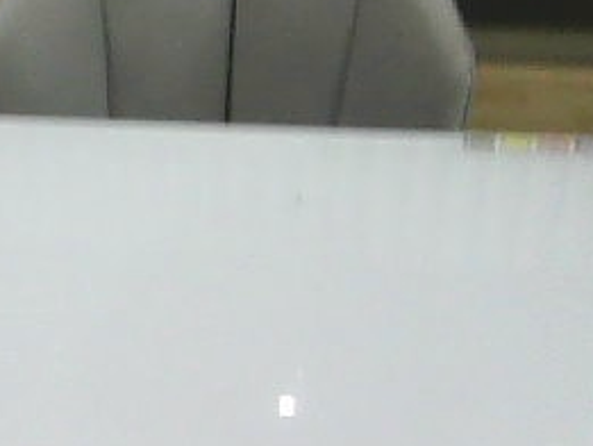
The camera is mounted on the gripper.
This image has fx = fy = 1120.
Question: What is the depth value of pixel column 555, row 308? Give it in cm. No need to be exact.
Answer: 66 centimetres

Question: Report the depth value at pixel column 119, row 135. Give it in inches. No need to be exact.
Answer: 34 inches

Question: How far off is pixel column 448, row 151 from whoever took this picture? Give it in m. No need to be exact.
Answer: 0.85 metres

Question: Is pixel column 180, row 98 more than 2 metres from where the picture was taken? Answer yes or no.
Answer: no

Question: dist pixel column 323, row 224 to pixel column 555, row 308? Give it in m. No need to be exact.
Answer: 0.16 metres

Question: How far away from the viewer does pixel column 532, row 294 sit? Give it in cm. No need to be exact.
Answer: 67 centimetres

